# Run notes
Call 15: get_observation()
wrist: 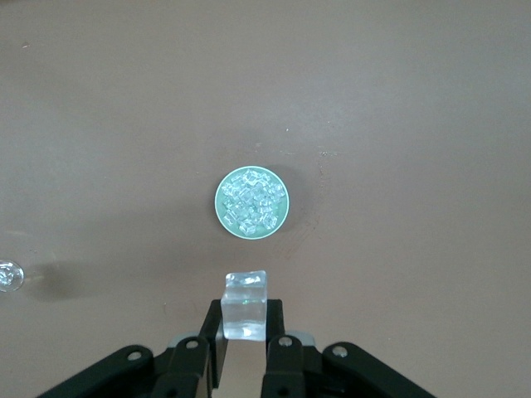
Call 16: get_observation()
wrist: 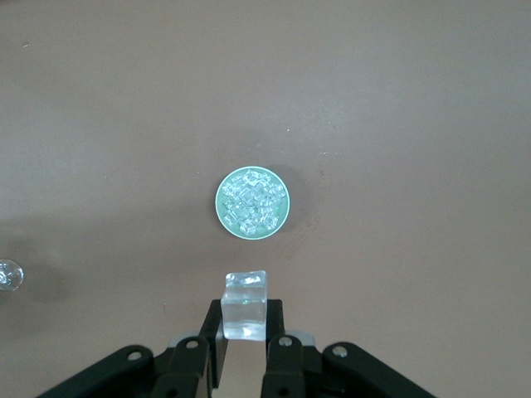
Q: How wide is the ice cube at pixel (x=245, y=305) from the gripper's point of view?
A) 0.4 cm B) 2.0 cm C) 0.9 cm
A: B)
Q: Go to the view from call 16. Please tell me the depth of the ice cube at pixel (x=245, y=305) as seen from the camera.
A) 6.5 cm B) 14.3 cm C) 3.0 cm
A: B)
